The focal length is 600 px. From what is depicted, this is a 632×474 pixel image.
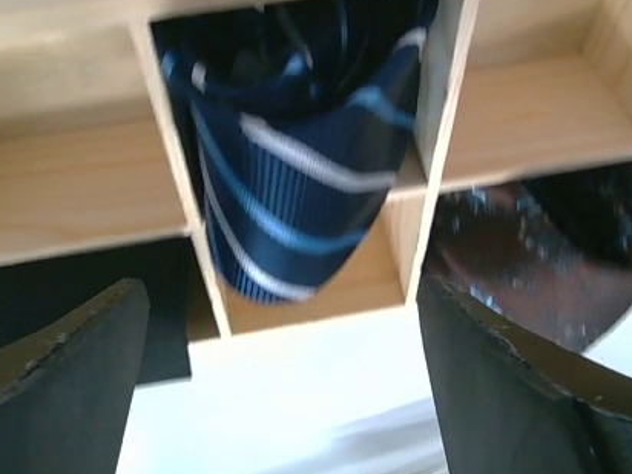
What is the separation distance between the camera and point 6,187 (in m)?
0.19

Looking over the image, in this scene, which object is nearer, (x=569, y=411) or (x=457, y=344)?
(x=569, y=411)

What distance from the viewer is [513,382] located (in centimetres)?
9.0

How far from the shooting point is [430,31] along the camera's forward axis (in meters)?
0.16

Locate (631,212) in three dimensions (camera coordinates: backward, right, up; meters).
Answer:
(-0.206, 0.107, 0.009)

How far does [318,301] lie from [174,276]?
0.06 meters

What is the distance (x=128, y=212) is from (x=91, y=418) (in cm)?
8.9

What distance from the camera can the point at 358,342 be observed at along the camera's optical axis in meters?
0.38

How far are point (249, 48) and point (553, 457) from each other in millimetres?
117

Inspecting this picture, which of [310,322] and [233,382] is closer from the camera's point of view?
[310,322]

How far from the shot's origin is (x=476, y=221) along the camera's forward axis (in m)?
0.22

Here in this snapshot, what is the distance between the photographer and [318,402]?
0.46 metres

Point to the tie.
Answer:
[290,174]

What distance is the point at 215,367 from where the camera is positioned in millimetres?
374

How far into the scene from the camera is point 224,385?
398 millimetres

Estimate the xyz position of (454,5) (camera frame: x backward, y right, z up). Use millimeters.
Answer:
(-149, 35, 58)

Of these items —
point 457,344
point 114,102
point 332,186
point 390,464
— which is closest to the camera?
point 457,344

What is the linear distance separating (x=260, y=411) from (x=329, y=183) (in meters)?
0.34
